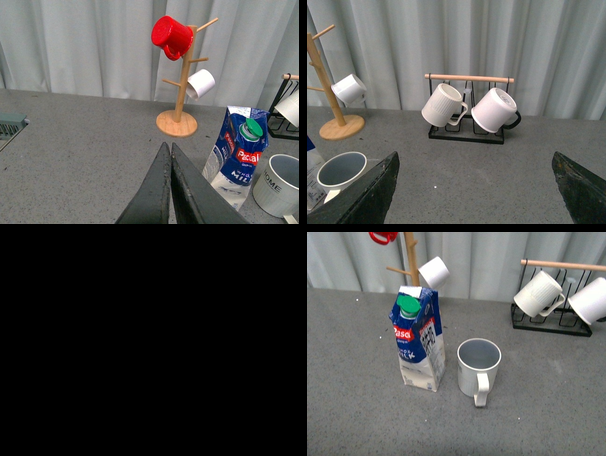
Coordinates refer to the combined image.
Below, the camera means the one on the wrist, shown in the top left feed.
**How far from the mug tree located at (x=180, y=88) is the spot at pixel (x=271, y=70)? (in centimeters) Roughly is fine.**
Approximately 37 cm

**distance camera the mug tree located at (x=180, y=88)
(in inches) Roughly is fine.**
Approximately 20 in

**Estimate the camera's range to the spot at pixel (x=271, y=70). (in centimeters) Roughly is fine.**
Approximately 65 cm

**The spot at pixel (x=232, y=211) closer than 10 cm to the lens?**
Yes

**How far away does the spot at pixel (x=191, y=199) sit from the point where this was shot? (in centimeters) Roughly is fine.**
Approximately 6 cm

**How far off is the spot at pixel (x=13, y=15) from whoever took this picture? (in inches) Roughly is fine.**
Approximately 23 in

